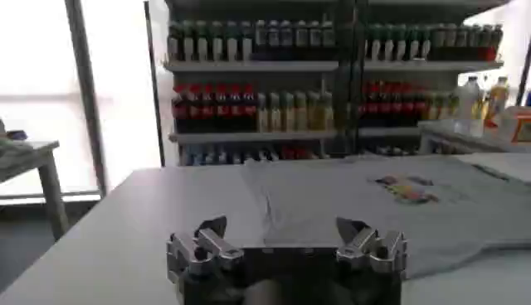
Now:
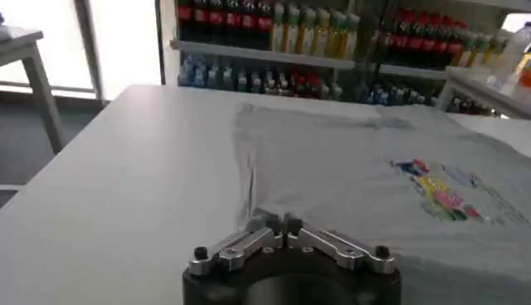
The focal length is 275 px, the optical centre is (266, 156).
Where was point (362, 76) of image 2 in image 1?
[345, 143]
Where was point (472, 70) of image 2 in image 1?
[440, 121]
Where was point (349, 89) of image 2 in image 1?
[336, 154]
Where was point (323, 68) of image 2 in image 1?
[309, 140]
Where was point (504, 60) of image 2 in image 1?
[464, 109]
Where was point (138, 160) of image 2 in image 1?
[143, 225]
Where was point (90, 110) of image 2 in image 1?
hidden
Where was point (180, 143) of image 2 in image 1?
[180, 209]
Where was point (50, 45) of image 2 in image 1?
[61, 157]
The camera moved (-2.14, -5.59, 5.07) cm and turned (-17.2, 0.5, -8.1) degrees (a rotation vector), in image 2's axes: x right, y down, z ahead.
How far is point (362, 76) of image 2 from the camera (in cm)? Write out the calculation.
Match in image 1: (345, 143)
Lens distortion: small
Without the rotation = (345, 143) rotated by (17.2, -0.5, 8.1) degrees = (354, 69)
Disparity in x = 354 − 362 = -8 px, too small to triangulate
Depth ≈ 132.2 cm
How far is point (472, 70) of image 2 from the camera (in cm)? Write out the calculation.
Match in image 1: (440, 121)
Lens distortion: small
Without the rotation = (440, 121) rotated by (17.2, -0.5, 8.1) degrees = (459, 60)
Disparity in x = 459 − 472 = -13 px
Pixels from centre = 459 − 266 = 193 px
Depth = (focal length × move right − pixels from centre × move ahead) ÷ disparity = (275 × (-2.14) − 193 × 5.07) ÷ (-13) = (-588.5 − 978.51) ÷ (-13) = -1567.01 ÷ (-13) = 120.5 cm
